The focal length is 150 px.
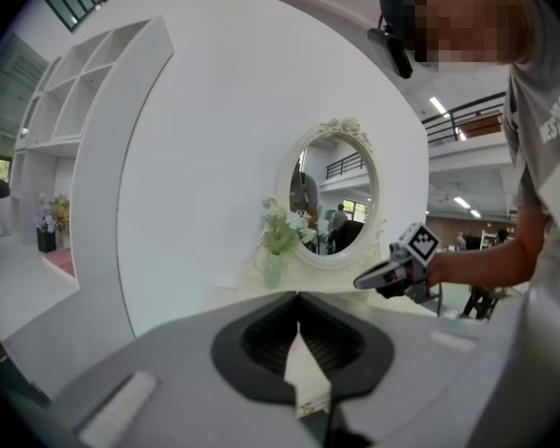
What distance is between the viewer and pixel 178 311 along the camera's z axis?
1.960ft

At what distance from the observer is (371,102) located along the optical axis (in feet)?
2.109

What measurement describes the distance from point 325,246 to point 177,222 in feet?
2.178

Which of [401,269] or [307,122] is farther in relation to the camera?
[307,122]

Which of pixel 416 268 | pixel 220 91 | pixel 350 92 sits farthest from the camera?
pixel 350 92

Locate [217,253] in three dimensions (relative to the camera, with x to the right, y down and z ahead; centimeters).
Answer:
(-26.2, 12.3, 60.3)

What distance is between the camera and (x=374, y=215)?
69.4 cm

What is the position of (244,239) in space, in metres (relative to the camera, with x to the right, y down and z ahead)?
(-0.148, 0.064, 0.615)

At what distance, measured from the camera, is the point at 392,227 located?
739 mm

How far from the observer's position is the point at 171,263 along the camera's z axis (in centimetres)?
57.4

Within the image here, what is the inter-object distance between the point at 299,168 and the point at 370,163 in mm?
401

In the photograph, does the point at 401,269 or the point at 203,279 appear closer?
the point at 401,269

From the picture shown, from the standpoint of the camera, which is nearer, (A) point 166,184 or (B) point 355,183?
(A) point 166,184

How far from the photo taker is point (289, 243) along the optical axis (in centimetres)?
51.0

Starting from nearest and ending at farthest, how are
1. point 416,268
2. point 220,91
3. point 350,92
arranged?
point 416,268 → point 220,91 → point 350,92

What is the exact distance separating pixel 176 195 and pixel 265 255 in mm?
439

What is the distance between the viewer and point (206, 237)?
0.588m

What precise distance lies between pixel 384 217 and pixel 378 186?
182 mm

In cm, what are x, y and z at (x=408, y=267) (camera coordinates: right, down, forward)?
(23.7, 8.5, 21.6)

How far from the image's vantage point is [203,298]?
24.24 inches

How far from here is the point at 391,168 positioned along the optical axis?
704 millimetres

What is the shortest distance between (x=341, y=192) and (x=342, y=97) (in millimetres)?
533

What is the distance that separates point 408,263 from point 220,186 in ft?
2.082
